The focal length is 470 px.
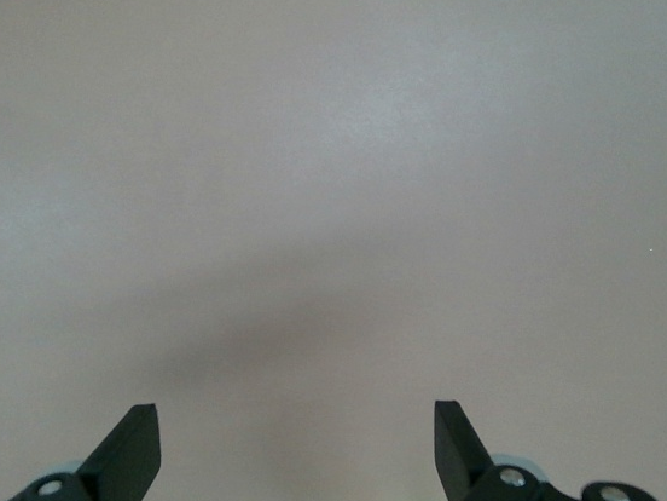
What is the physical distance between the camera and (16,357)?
643 mm

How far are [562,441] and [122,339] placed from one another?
0.622 metres

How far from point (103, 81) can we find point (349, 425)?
1.837 ft

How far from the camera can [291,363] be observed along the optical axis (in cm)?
63.9

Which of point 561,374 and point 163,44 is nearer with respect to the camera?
point 163,44

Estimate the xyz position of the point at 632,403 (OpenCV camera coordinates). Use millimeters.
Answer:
(407, 208, 640)

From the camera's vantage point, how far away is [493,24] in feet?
1.859

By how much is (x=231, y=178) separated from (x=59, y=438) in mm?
447

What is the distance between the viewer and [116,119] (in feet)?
1.943

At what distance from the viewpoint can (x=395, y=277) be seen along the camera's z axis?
2.029 feet

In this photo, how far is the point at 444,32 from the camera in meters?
0.569

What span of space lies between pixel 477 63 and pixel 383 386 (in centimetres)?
43.7

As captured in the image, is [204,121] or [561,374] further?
[561,374]

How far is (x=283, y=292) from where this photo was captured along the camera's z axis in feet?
2.047

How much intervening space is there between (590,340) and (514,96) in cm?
33.8

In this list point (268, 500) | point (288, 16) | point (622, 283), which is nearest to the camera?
point (288, 16)

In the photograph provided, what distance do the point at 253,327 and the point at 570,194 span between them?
0.449 m

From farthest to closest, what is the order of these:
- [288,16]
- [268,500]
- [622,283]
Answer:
[268,500] > [622,283] > [288,16]

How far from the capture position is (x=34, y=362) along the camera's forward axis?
643 millimetres

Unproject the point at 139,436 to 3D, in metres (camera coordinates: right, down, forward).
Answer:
(-0.056, 0.054, 0.135)

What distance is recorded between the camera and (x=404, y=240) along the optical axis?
2.003ft

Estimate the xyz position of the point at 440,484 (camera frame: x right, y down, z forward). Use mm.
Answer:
(150, 329, 663)

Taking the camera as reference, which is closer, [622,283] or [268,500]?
[622,283]
